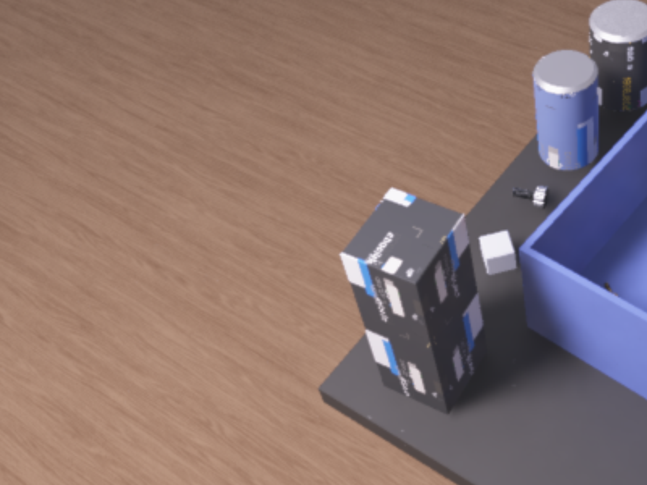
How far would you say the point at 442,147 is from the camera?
2.041 m

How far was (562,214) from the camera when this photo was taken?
2.760 ft

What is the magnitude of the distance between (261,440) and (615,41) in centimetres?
98.9

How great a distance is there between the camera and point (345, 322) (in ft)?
5.948

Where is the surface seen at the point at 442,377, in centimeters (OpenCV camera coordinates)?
(10.2, 11.6, 83.3)

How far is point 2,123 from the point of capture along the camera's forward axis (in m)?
2.396

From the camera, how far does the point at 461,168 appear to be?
199.1cm

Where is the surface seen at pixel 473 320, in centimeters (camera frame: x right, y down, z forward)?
(13.2, 7.0, 85.0)

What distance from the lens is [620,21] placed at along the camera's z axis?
0.997 meters

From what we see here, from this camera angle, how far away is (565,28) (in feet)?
7.229

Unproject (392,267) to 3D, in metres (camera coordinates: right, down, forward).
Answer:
(0.053, 0.019, 0.740)

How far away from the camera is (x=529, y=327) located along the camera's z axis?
0.912m

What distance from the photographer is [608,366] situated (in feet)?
2.783
